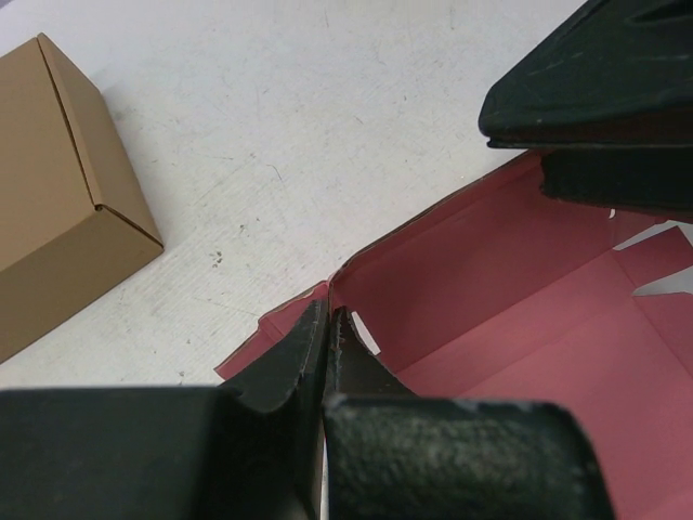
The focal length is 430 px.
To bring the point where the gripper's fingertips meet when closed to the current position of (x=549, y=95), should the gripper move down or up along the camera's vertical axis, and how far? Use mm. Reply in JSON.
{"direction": "up", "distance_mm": 59}

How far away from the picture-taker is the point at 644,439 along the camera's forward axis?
190 mm

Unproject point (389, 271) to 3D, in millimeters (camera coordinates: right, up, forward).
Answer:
(19, -3, 185)

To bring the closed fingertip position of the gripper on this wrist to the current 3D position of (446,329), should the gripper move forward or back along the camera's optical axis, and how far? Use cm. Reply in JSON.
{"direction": "forward", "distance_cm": 6.8}

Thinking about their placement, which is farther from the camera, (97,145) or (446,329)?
(97,145)

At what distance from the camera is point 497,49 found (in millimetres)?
296

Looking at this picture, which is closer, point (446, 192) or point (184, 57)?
point (446, 192)

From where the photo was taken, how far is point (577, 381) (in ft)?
0.666

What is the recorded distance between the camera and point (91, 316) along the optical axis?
28.3 cm

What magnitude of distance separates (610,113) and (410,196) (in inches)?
6.99

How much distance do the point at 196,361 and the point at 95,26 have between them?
14.18 inches

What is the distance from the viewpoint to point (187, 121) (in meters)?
0.333

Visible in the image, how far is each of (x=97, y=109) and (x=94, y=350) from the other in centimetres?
18.8

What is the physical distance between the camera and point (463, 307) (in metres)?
0.212

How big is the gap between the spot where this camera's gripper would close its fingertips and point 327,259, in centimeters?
11.5

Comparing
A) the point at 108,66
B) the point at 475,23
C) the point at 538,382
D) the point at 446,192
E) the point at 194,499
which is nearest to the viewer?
the point at 194,499

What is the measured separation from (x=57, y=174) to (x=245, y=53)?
0.179 m

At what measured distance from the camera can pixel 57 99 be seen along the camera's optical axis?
280 millimetres

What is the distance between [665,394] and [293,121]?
0.273 m

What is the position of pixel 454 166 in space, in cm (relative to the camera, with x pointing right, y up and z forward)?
(6.9, 6.2, 26.8)

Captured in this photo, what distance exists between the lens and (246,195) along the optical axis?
29.4 cm

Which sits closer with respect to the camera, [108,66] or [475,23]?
[475,23]

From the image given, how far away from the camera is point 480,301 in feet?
0.700

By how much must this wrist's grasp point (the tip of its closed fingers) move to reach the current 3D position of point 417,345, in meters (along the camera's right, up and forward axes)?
(0.042, -0.024, 0.069)

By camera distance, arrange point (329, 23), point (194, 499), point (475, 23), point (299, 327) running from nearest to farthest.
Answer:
1. point (194, 499)
2. point (299, 327)
3. point (475, 23)
4. point (329, 23)

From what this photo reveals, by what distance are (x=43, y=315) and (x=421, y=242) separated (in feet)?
0.811

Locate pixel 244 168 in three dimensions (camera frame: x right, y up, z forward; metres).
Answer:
(-0.071, 0.069, 0.303)
